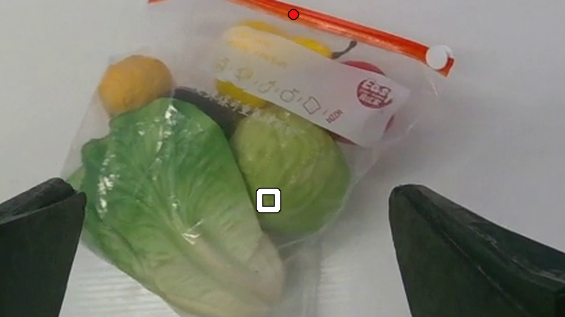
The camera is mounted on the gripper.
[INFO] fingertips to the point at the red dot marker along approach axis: 244 mm.
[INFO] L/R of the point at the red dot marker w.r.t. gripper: Right.
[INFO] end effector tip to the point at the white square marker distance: 206 mm.
